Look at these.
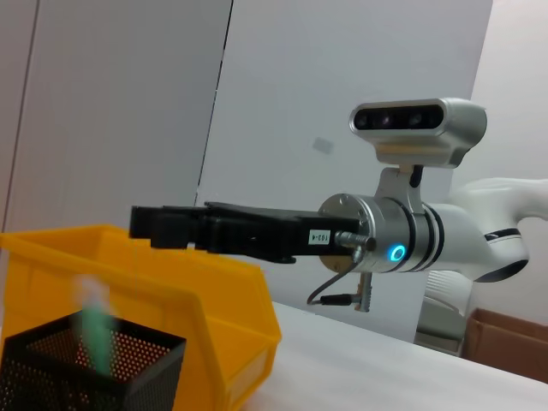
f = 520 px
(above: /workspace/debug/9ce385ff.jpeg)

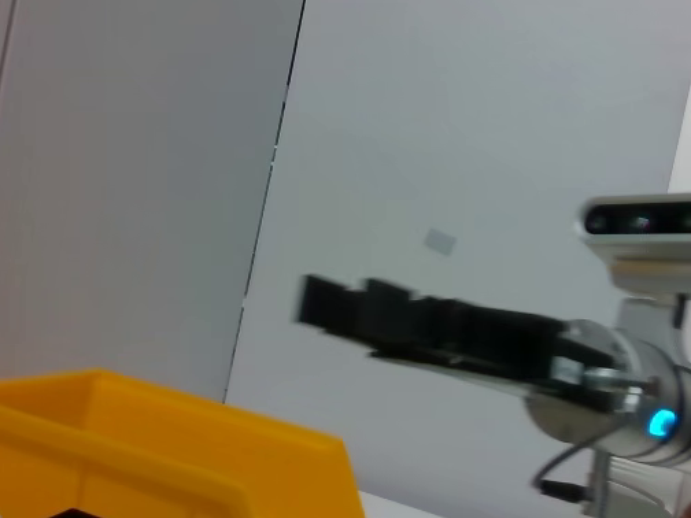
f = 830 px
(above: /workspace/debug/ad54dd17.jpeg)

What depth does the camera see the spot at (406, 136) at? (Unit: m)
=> 0.861
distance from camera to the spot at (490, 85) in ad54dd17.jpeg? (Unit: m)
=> 0.839
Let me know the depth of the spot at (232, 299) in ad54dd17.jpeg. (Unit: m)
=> 0.874
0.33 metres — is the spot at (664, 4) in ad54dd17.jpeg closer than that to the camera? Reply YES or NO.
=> NO
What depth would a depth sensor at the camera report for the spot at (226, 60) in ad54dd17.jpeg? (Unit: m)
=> 0.773
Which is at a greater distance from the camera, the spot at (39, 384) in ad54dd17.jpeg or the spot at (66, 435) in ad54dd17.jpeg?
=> spot at (39, 384) in ad54dd17.jpeg
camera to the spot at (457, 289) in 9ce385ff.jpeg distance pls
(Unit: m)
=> 2.587
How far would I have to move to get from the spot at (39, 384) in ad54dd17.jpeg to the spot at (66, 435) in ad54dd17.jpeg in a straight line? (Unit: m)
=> 0.101
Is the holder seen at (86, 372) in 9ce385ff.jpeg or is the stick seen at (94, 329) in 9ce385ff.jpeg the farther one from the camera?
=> stick
